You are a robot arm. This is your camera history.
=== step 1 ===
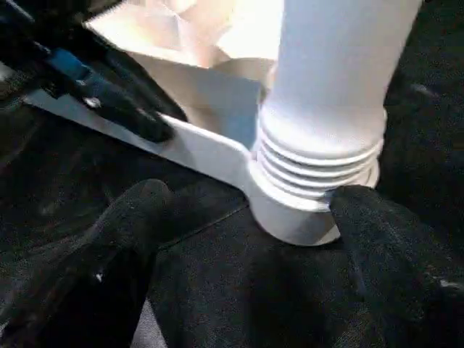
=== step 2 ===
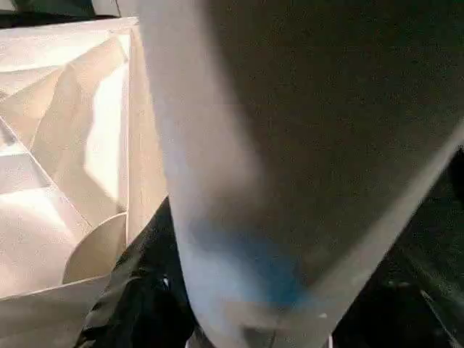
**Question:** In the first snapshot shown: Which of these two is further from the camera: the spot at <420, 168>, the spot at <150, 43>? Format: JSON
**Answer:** {"result": "spot at <150, 43>"}

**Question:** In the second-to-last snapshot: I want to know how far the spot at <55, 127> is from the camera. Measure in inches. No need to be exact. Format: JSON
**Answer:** {"result_in": 8}

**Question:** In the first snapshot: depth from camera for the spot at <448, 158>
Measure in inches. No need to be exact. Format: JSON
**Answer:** {"result_in": 6}

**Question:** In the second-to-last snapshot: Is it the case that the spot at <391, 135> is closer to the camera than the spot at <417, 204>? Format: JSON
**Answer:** {"result": false}

